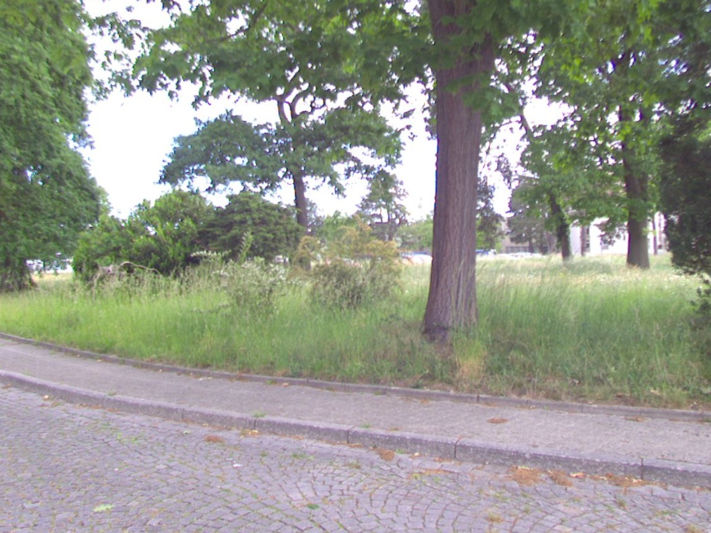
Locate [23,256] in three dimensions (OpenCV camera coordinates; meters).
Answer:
(-11.82, -0.35, 23.61)

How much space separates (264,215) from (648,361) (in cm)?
1470

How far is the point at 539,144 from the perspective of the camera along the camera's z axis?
39.5m

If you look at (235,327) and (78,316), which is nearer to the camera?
(235,327)

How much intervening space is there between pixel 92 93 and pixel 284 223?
555 inches

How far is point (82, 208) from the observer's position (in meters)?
27.4

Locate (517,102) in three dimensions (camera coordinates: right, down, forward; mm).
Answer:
(1413, -1391, 5743)

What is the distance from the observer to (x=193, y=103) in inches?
266

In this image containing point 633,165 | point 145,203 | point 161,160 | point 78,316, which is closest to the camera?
point 78,316

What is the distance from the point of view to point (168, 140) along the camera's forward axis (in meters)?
33.0

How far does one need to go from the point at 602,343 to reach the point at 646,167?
26.4 m

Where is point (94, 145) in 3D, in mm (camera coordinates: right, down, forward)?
(-22600, -10192, 57139)

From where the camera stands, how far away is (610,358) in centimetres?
729

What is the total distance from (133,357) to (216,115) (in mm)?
20766

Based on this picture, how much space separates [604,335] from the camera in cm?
855

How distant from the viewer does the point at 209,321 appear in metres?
9.41

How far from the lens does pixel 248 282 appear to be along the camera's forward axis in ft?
35.9

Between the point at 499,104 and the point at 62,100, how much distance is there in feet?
90.8

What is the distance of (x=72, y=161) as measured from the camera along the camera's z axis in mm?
27379

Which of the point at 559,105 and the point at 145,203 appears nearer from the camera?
the point at 559,105

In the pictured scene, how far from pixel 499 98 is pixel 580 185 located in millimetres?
27231

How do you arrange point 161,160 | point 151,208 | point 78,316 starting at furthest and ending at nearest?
point 161,160 → point 151,208 → point 78,316

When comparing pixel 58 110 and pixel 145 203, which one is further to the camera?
pixel 58 110
